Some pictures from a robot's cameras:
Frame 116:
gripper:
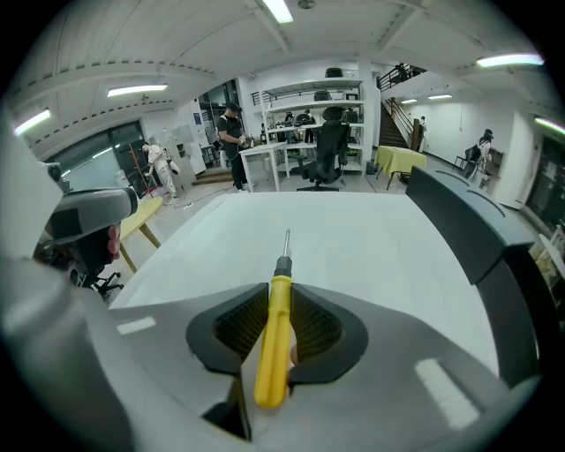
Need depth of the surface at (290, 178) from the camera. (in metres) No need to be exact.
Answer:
Around 2.8 metres
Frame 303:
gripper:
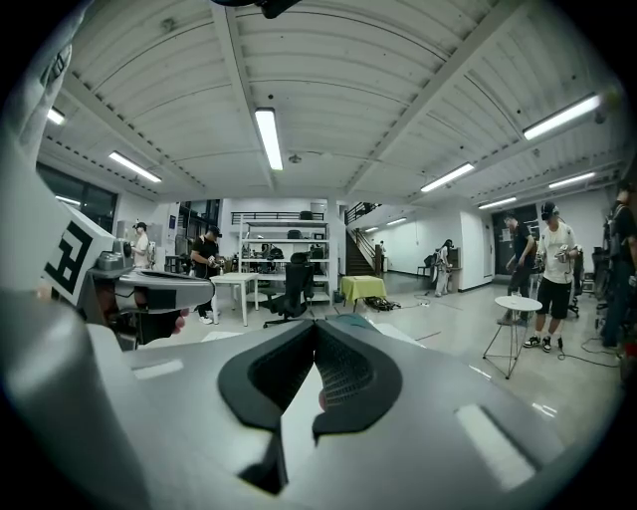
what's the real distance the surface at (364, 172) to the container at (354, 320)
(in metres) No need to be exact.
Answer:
Around 2.9 metres
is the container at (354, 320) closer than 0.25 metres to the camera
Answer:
No
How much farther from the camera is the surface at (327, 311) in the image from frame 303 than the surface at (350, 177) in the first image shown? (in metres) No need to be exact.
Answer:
0.4 metres
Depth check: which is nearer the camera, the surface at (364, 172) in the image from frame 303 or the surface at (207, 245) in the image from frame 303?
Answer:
The surface at (207, 245) in the image from frame 303
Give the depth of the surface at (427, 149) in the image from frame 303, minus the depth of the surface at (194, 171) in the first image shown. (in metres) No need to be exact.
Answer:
-1.9 metres
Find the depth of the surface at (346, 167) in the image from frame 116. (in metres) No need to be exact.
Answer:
Around 2.6 metres
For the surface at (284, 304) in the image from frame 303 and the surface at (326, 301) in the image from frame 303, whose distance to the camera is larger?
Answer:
The surface at (326, 301) in the image from frame 303
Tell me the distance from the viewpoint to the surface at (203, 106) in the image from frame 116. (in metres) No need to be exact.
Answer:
Around 4.1 metres
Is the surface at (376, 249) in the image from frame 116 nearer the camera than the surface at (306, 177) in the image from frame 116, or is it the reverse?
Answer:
The surface at (376, 249) in the image from frame 116
